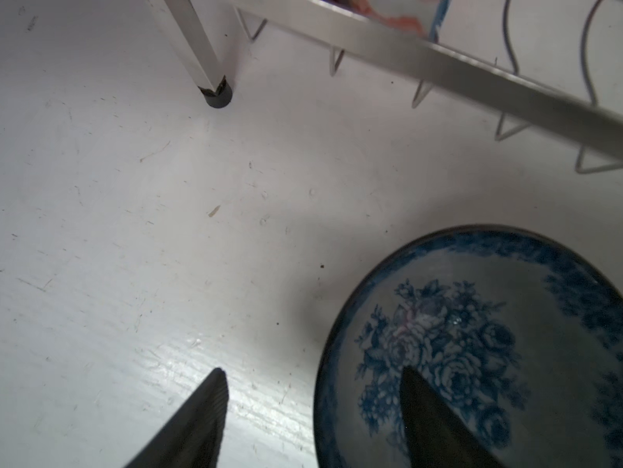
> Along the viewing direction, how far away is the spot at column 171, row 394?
141 mm
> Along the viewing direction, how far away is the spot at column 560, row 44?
153 mm
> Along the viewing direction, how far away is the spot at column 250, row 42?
156 mm
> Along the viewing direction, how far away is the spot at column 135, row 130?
153 mm
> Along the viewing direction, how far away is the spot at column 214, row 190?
150 mm
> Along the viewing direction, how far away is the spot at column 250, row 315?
144 mm
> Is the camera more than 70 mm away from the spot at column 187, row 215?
yes
